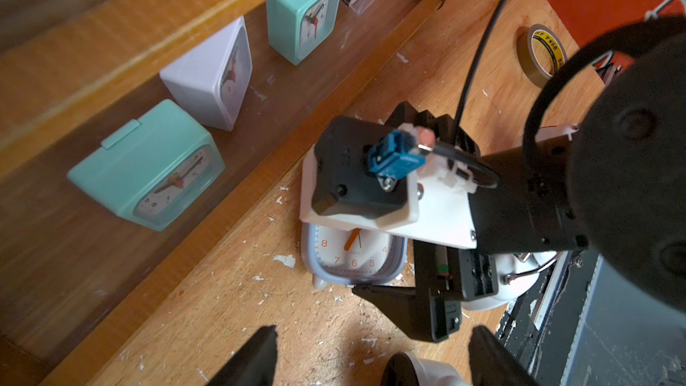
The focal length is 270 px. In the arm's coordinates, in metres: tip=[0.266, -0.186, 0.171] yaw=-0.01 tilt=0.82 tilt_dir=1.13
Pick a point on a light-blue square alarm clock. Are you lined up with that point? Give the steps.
Light-blue square alarm clock: pixel (154, 164)
Spot straight below the gripper: (296, 292)
Offset right in the image ≈ -0.092 m
Offset up in the image ≈ 0.071 m
Image right, in the arm's axes = (cos(yaw), sin(yaw)) = (cos(-0.01), sin(-0.01)) = (1.000, -0.010)
Image up, in the arm's axes = (-sin(yaw), cos(yaw)) = (0.010, 1.000)
Move = offset right × image right + offset up × image up = -0.092 × (1.000, -0.010) + 0.071 × (0.010, 1.000) = (-0.091, 0.072) m
Goal = tip + move = (0.266, -0.186) + (-0.091, 0.072) = (0.175, -0.114) m
Distance to move = √((-0.091)² + 0.072²) = 0.116 m
Lined up (within 0.02 m)? 0.116 ≥ 0.02, so no
